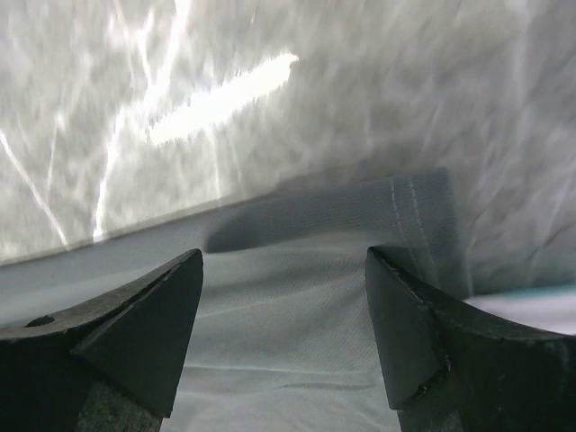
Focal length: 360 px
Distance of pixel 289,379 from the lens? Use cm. Roughly 20.7 centimetres
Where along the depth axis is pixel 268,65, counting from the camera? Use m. Roughly 0.124 metres
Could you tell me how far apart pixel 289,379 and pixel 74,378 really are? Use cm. Roughly 16.2 centimetres
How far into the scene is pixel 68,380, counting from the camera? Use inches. Roughly 2.5 inches
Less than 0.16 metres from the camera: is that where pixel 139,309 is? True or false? True
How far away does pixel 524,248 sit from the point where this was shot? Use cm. Roughly 13.1 centimetres
